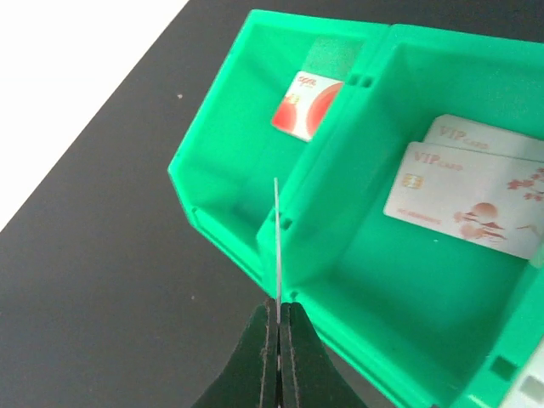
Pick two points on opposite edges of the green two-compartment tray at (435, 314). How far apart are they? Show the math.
Physical size: about 19.2 cm
Edge pixels: (345, 359), (378, 24)
Size in pixels = sqrt((378 - 345)^2 + (359 - 24)^2) = 337 px
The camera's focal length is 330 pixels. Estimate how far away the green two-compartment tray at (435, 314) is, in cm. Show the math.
Distance from the camera = focal length * physical size / size in pixels = 330 * 19.2 / 337 = 18.8 cm
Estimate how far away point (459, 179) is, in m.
0.206
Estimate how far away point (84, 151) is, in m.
0.543
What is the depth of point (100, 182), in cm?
48.6
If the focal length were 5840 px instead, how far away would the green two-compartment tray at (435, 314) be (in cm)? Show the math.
Distance from the camera = focal length * physical size / size in pixels = 5840 * 19.2 / 337 = 332.7 cm
